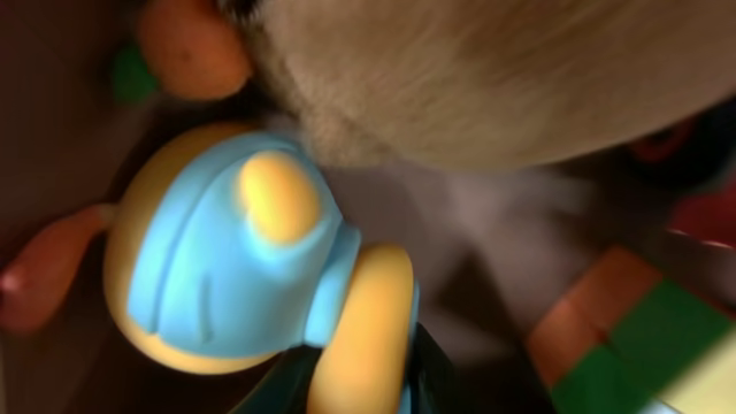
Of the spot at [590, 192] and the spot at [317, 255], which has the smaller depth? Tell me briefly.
The spot at [317, 255] is nearer.
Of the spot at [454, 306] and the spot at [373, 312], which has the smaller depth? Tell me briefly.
The spot at [373, 312] is nearer.
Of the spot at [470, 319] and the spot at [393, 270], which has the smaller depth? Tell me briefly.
The spot at [393, 270] is nearer.
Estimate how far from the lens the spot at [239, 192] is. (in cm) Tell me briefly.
8.3 cm or so.
